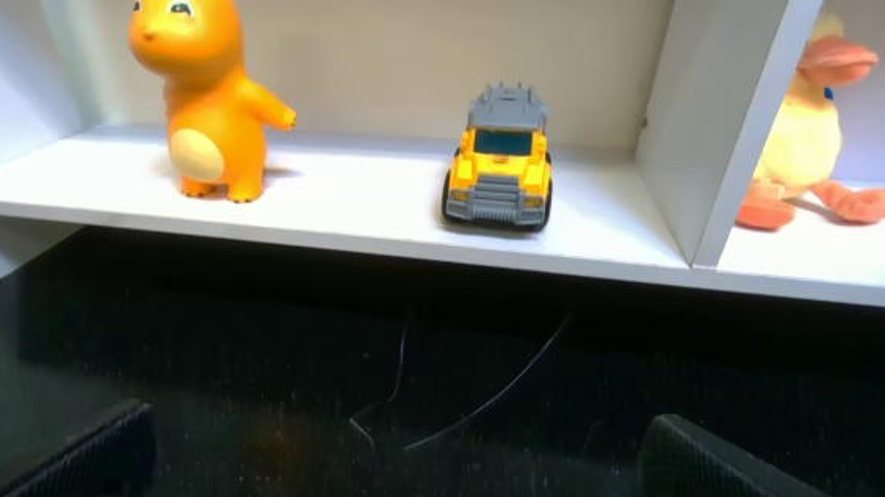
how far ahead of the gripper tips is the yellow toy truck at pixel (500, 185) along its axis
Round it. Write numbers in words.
Twenty-one centimetres.
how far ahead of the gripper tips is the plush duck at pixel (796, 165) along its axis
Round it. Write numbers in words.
Twenty-four centimetres.
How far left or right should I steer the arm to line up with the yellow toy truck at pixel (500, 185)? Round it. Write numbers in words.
Right six centimetres.
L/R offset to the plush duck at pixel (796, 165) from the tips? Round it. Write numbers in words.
Right twenty-four centimetres.
